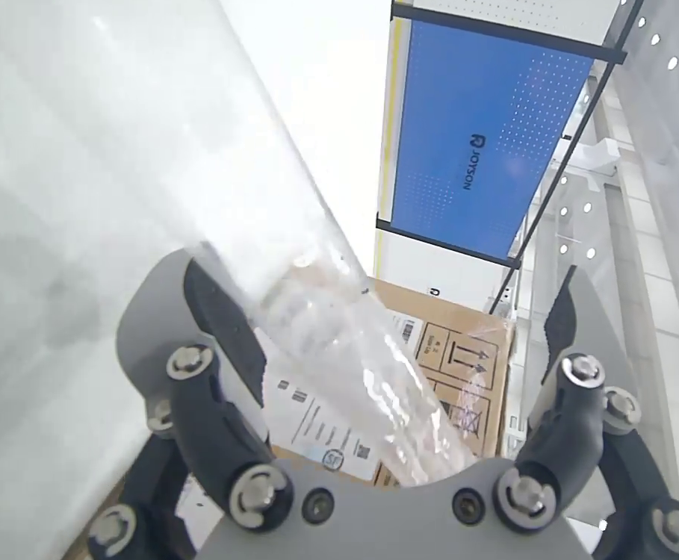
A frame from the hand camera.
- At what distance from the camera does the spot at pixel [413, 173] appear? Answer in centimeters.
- 233 cm.
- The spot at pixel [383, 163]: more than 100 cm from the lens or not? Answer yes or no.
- yes
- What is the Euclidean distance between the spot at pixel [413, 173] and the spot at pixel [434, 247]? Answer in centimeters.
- Roughly 68 cm in a straight line.
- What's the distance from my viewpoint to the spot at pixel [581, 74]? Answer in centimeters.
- Looks like 151 cm.
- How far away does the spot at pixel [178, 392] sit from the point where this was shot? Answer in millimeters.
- About 78 mm.
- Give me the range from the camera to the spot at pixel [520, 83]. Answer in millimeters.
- Depth: 1664 mm.
